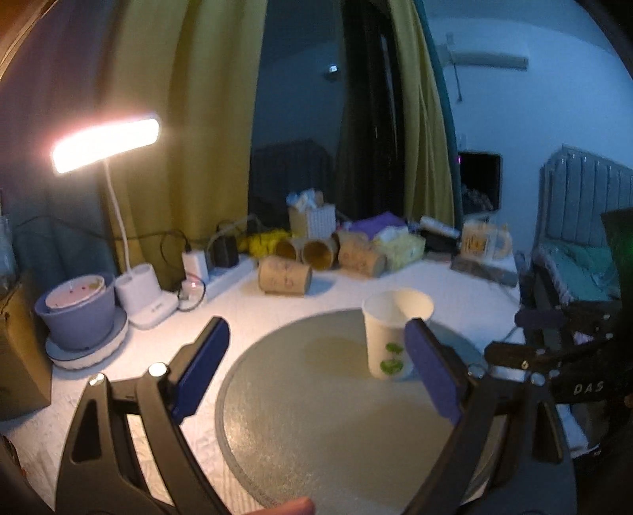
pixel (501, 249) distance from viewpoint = 48.9 cm
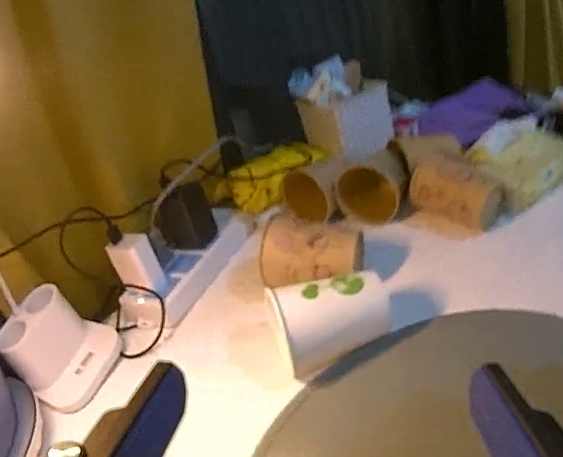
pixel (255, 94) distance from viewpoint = 68.3 cm
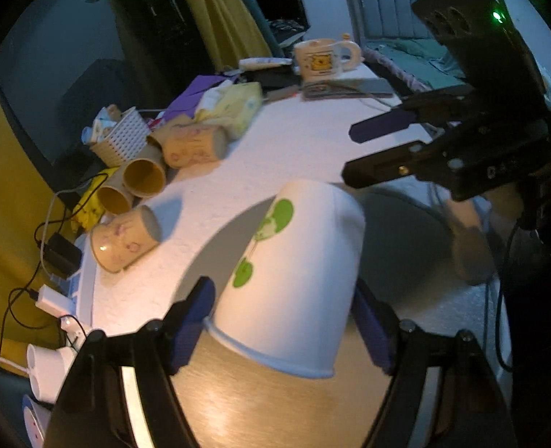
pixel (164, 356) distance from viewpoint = 6.3 cm
